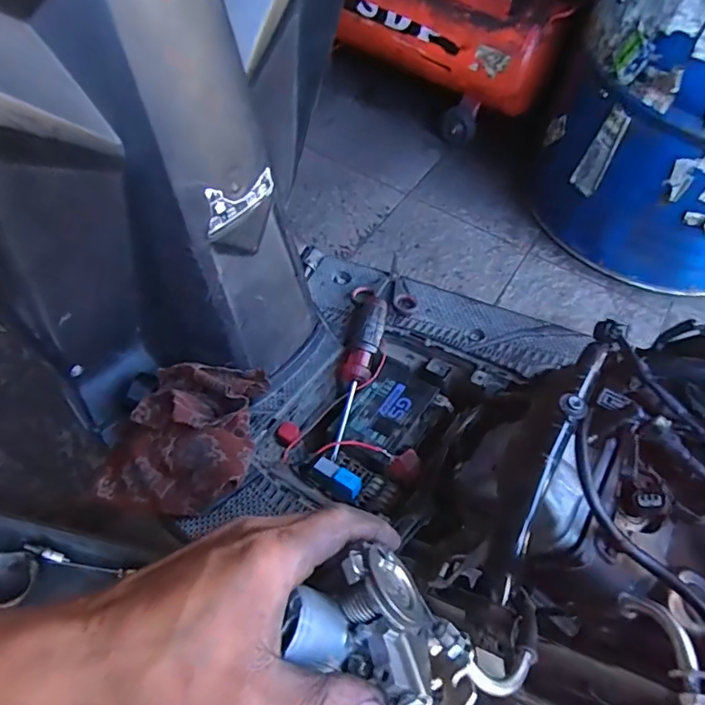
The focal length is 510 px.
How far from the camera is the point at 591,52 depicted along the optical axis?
35.60 inches

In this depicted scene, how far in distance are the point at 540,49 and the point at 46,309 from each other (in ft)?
3.541

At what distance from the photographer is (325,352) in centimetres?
55.2

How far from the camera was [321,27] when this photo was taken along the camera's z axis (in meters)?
0.454

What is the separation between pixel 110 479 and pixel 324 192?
0.829 metres

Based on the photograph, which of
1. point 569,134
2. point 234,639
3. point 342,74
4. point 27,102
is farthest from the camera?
point 342,74

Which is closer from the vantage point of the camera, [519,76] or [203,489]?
[203,489]

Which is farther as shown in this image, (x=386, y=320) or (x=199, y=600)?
(x=386, y=320)

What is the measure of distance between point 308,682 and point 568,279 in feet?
3.270

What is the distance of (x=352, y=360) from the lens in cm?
53.9

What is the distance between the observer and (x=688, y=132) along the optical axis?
31.76 inches

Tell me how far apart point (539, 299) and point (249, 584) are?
3.008ft

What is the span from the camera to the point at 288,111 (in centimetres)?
49.5

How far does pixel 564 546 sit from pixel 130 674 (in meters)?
0.269

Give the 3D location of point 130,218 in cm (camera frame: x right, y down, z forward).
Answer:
(-16.5, -9.9, 38.2)

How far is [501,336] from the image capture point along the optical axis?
0.551 m

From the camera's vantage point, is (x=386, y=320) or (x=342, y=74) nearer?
(x=386, y=320)

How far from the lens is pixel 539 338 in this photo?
54.3 centimetres

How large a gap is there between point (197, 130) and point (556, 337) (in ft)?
1.310

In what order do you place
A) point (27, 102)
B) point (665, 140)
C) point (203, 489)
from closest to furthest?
1. point (27, 102)
2. point (203, 489)
3. point (665, 140)

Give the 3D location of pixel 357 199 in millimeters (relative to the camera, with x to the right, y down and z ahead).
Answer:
(10, -332, 1123)

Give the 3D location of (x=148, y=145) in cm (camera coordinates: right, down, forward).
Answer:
(-13.5, -13.6, 34.3)

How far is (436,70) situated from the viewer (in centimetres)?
116.7
